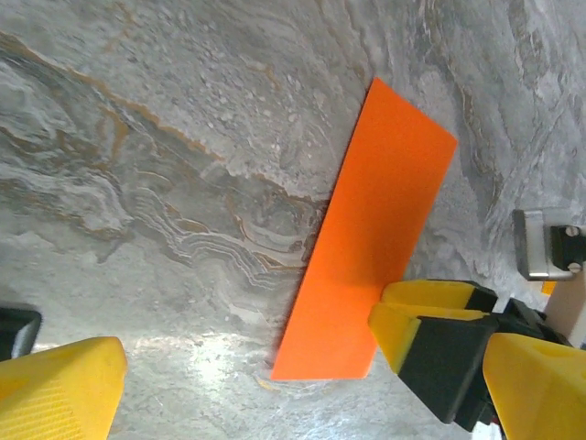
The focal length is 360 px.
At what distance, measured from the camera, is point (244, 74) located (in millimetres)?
174

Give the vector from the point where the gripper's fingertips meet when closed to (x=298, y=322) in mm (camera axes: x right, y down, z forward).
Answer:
(0, 29, 134)

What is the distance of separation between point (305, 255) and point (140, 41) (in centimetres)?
13.9

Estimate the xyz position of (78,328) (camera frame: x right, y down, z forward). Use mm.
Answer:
(-96, 47, 156)

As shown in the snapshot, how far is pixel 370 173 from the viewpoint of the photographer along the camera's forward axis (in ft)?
0.771

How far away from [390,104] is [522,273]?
0.130 metres

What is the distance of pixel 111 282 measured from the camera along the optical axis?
0.160 m

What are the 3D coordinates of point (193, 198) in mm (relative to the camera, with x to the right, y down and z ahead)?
(-50, -11, 173)

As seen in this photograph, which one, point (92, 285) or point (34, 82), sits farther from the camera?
point (92, 285)

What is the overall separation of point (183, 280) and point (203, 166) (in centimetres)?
5.7

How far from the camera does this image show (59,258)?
14.6cm

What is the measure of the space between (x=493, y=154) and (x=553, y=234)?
0.151 meters

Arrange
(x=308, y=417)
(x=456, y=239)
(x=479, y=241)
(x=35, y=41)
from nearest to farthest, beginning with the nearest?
(x=35, y=41)
(x=308, y=417)
(x=456, y=239)
(x=479, y=241)

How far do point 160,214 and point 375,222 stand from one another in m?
0.144

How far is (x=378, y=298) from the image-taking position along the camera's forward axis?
0.881ft

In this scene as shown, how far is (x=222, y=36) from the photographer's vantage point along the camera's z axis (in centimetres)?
16.4

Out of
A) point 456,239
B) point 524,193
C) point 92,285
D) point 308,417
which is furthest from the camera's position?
point 524,193

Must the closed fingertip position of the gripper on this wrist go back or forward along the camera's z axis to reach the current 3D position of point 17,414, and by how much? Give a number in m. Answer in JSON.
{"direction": "back", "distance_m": 0.032}

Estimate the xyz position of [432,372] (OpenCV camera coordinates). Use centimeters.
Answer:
(7.2, 8.1, 18.9)

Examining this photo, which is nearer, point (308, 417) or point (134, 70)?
point (134, 70)

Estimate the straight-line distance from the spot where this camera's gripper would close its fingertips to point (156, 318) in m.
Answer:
0.109

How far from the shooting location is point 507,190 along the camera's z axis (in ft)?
1.157

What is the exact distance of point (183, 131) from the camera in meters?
0.163

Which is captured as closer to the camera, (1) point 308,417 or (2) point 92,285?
(2) point 92,285

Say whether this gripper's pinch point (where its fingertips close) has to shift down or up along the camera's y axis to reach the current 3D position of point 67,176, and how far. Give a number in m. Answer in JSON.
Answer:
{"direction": "up", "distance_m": 0.052}

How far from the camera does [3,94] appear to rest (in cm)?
12.5

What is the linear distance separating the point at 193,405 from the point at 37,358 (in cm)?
14.2
